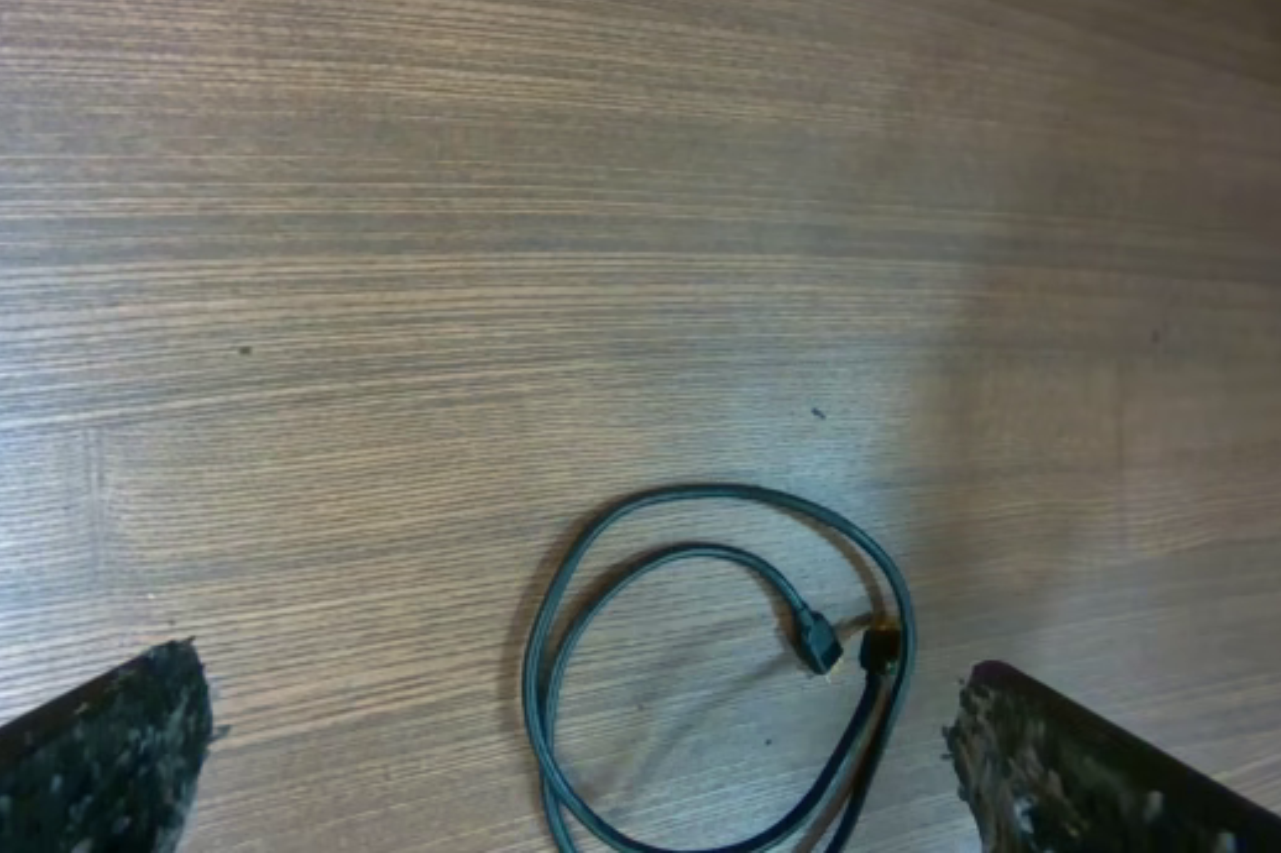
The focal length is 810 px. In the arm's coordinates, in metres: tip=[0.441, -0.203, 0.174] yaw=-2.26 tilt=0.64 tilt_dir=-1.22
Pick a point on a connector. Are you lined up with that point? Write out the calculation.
Connector: pixel (817, 631)
Spot straight below the gripper: (394, 555)
Error right in the picture ≈ 0.167 m
Error up in the picture ≈ -0.035 m
Picture right, in the arm's axes = (cos(yaw), sin(yaw)) = (cos(-2.26), sin(-2.26)) = (-0.636, -0.772)
Picture up, in the arm's axes = (-sin(yaw), cos(yaw)) = (0.772, -0.636)
Move = error right × picture right + error up × picture up = 0.167 × (-0.636, -0.772) + (-0.035) × (0.772, -0.636) = (-0.133, -0.107) m
Goal = tip + move = (0.441, -0.203) + (-0.133, -0.107) = (0.308, -0.310) m
Length of the move = √((-0.133)² + (-0.107)²) = 0.171 m
Lined up (within 0.02 m)? 0.171 ≥ 0.02, so no
